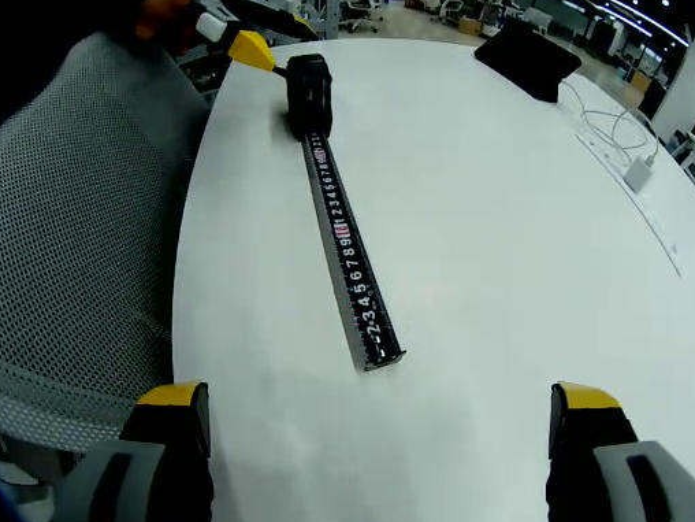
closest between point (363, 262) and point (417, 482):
point (417, 482)
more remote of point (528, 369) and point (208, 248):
point (208, 248)
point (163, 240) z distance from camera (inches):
9.5
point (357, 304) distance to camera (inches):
7.1
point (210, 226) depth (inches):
9.2
